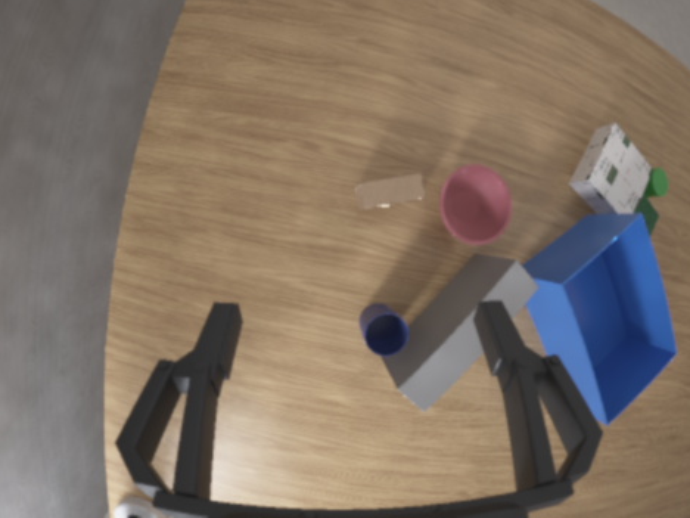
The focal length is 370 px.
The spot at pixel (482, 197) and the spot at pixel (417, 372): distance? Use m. 0.220
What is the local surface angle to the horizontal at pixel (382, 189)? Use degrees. 0
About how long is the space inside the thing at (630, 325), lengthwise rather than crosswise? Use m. 0.208
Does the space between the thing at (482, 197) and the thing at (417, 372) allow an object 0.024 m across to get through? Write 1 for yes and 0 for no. 0
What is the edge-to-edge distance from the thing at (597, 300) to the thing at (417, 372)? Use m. 0.025
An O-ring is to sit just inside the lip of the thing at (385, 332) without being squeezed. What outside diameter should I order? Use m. 0.043
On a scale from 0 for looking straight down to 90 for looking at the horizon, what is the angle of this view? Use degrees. 6
